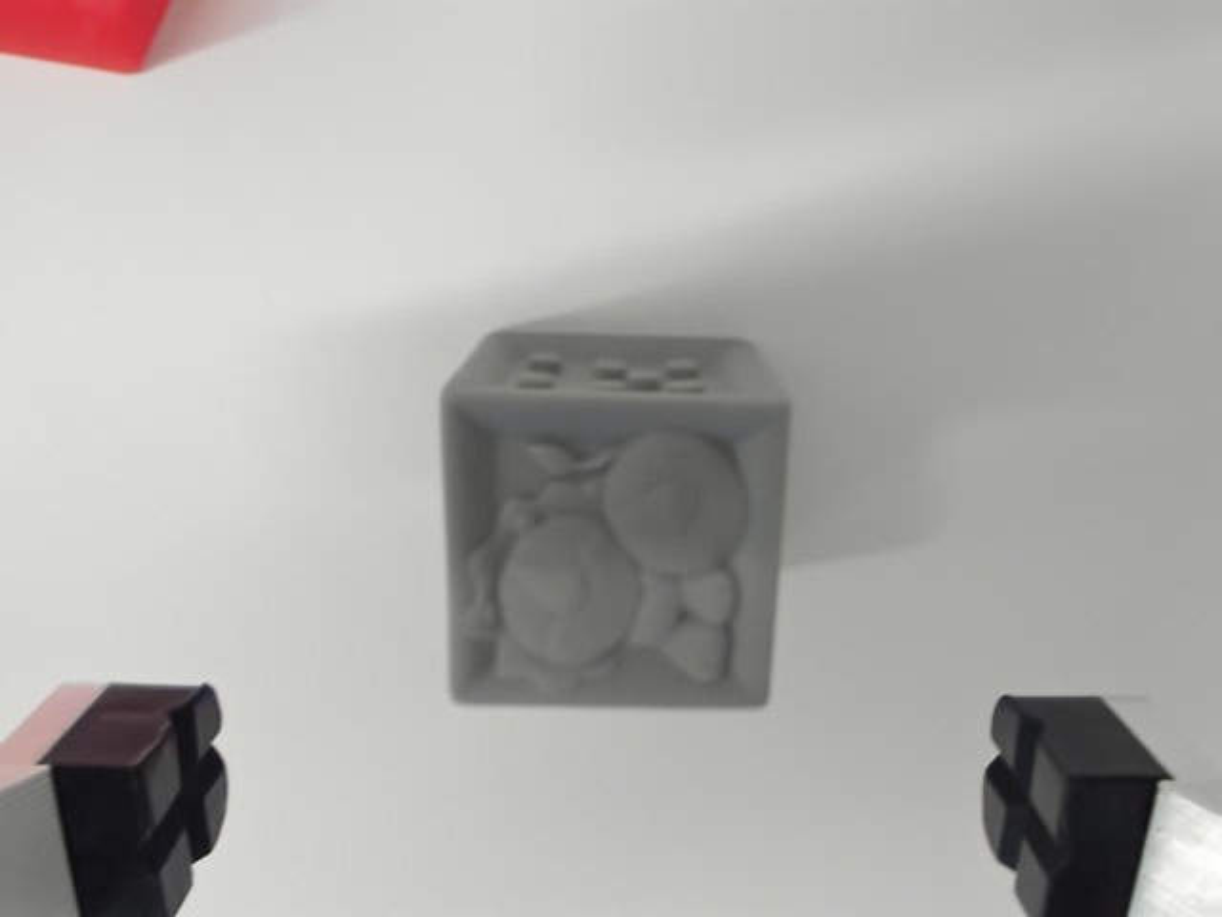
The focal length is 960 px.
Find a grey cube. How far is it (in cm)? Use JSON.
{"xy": [617, 459], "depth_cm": 15.3}
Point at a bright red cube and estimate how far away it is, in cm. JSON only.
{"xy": [90, 33], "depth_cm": 16.1}
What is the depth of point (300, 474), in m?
0.206
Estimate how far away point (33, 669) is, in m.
0.219
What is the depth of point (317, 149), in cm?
18.8
